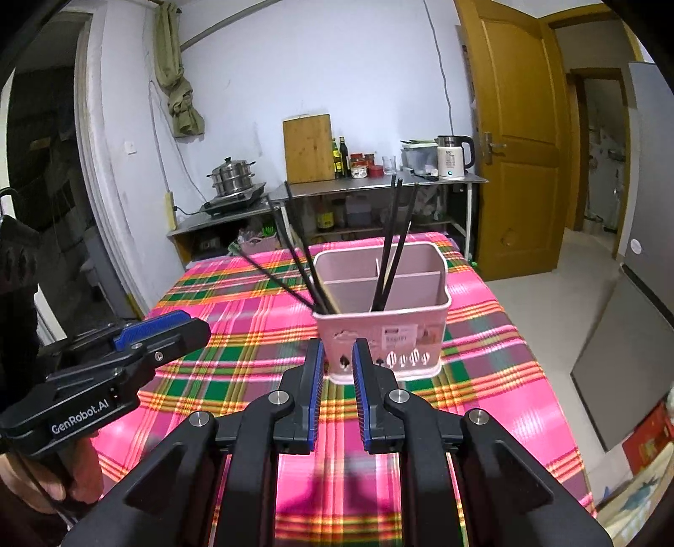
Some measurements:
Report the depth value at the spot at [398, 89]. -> It's roughly 129.8 cm from the lens.
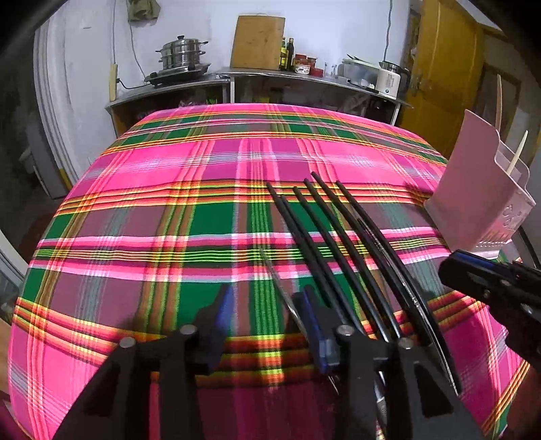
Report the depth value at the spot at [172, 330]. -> It's roughly 10.7 cm from the lens.
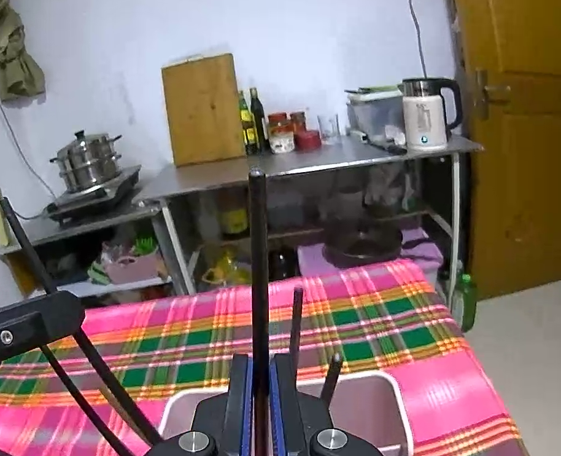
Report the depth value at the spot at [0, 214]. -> It's roughly 120.2 cm from the lens.
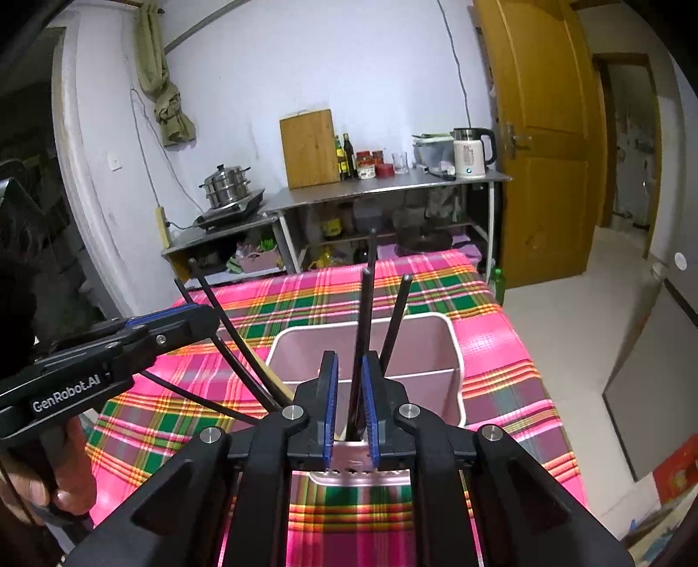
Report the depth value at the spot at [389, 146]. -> It's roughly 138.4 cm from the lens.
